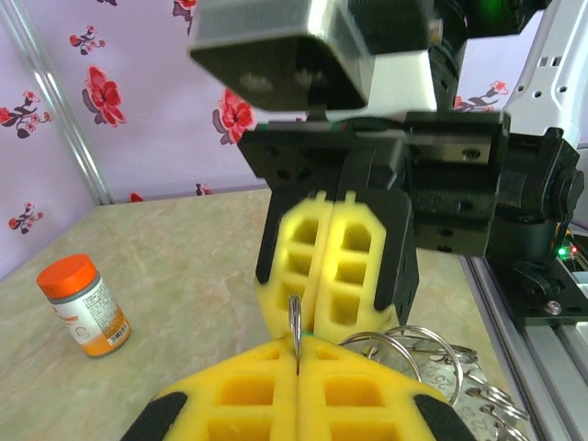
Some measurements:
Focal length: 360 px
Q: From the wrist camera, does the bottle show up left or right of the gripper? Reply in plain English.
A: For the bottle, it's left.
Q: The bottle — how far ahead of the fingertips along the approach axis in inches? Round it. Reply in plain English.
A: About 8 inches.
